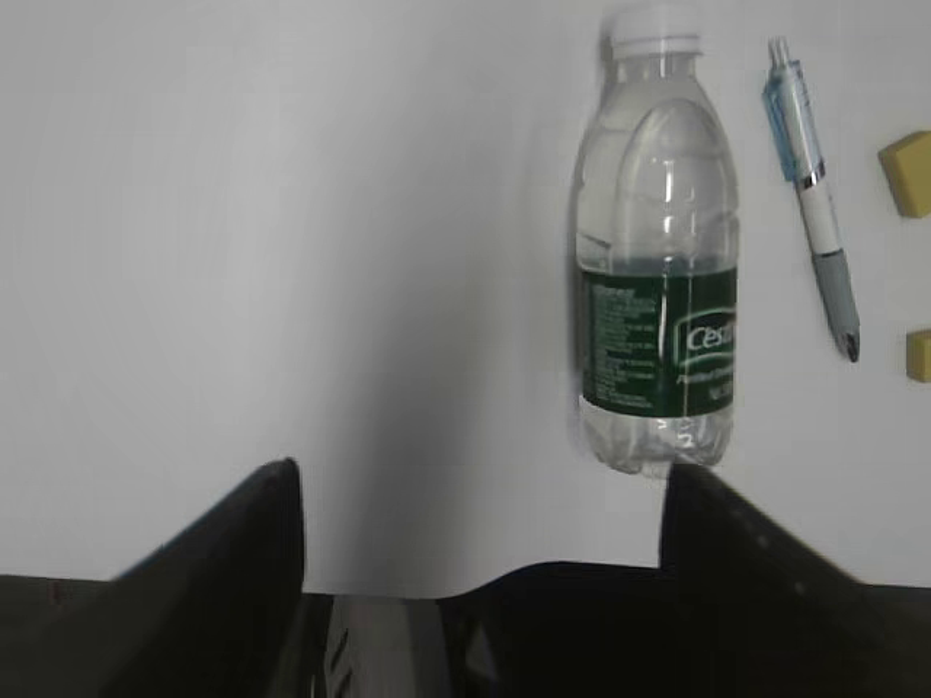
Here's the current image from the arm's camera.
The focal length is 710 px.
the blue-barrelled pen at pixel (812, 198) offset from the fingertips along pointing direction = 20 centimeters
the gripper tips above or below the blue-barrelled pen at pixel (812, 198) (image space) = below
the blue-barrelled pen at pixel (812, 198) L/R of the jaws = right
